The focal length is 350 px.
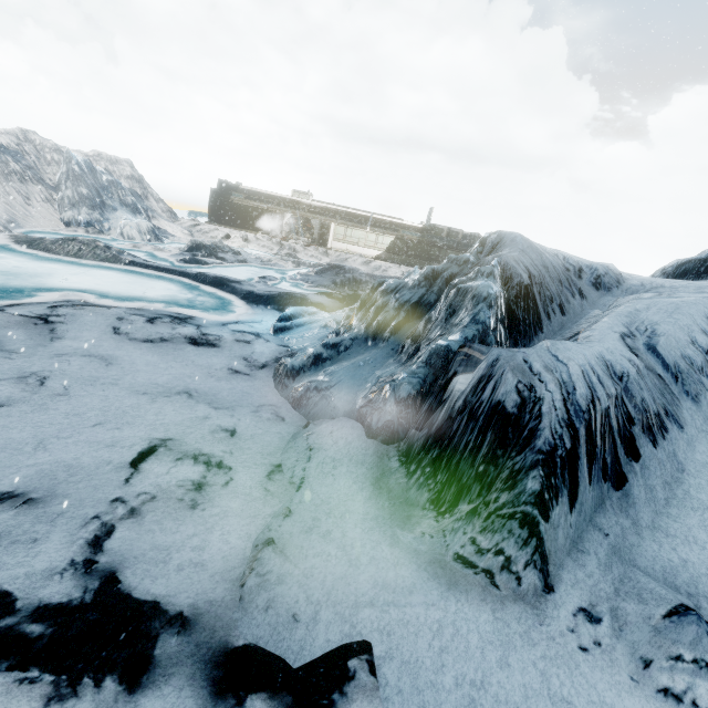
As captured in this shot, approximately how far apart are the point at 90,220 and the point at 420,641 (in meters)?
32.4

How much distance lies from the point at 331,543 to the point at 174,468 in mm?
2952

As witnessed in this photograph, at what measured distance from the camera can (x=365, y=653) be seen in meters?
3.53

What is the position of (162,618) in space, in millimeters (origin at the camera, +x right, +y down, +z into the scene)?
(-2070, 2858, 3818)

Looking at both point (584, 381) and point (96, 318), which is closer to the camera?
point (584, 381)

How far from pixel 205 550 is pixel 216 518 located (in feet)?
1.78

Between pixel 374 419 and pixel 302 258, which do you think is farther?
pixel 302 258

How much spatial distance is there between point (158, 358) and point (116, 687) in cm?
799

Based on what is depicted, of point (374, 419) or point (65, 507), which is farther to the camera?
point (374, 419)

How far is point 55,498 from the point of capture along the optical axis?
497 cm

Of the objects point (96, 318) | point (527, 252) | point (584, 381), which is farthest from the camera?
point (96, 318)

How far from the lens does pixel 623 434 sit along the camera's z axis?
4.74 meters

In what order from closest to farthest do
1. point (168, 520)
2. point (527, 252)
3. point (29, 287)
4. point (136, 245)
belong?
point (168, 520) < point (527, 252) < point (29, 287) < point (136, 245)

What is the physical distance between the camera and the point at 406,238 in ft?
131

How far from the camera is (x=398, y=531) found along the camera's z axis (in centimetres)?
507

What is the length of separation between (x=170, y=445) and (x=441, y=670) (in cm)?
543

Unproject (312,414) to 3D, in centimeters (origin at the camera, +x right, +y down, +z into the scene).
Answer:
(-98, 143, 839)

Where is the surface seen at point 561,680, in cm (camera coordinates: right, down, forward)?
(185, 292, 316)

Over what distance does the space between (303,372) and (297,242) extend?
32.7m

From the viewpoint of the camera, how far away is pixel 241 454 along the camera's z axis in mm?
6723

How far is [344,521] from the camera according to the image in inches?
211

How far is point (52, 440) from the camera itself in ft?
20.2

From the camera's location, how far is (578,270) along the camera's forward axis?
10.4m
